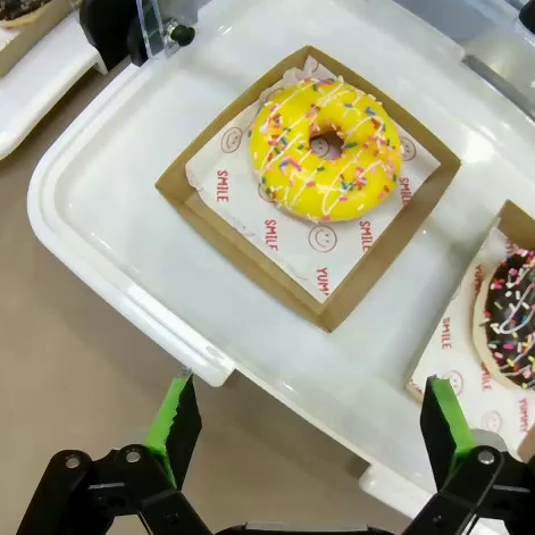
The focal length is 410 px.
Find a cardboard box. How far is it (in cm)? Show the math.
Location: (329, 312)
Edges: (225, 109), (399, 253)
Apparent span = √((399 - 225)² + (253 - 109)²) = 226 px
Physical span ≈ 13.5 cm
Distance from the camera = focal length · physical span / apparent span = 410 · 13.5 / 226 = 24.5 cm
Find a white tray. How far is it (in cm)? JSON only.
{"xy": [98, 211], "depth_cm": 23.8}
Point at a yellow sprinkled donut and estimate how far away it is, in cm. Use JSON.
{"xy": [320, 189], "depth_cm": 22.8}
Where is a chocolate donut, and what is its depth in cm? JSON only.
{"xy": [529, 316], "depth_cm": 22.0}
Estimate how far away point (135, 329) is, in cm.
24.2
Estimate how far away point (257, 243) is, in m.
0.250
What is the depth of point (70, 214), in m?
0.233
